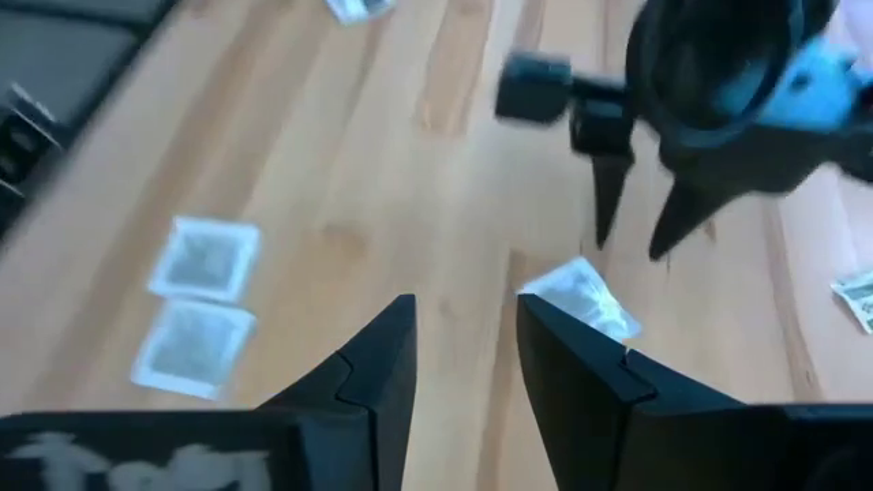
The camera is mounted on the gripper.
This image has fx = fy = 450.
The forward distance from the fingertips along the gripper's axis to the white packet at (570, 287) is 15.0 cm.
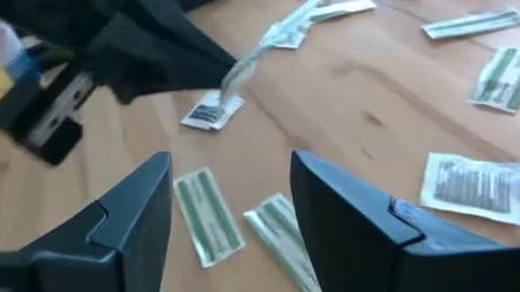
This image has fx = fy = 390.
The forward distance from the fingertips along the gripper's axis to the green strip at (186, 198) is 18.1 cm.
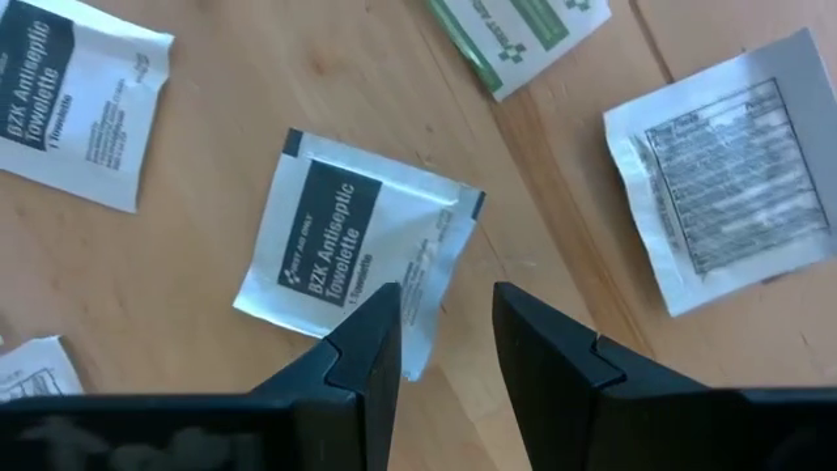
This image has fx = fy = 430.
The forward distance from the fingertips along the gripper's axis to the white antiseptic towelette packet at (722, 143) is 1.4 cm.
